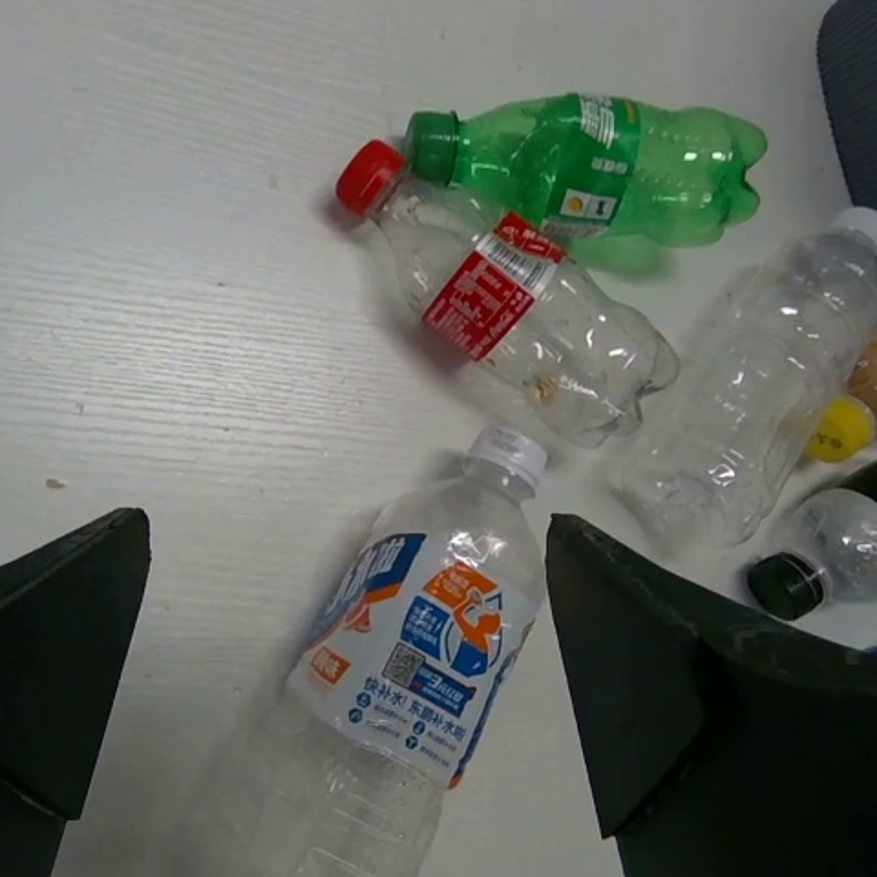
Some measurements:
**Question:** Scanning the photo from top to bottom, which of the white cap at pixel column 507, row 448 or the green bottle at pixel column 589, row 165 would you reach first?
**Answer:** the green bottle

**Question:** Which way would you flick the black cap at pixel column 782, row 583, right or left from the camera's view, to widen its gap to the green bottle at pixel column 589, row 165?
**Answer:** right

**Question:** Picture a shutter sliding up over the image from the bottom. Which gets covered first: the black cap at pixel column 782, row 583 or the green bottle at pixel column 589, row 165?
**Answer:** the black cap

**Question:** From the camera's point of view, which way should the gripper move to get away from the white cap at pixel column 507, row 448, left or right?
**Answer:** left

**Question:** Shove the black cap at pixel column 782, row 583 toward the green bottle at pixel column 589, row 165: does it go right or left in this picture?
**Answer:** left

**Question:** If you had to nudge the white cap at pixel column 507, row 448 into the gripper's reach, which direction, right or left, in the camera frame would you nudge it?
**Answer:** left

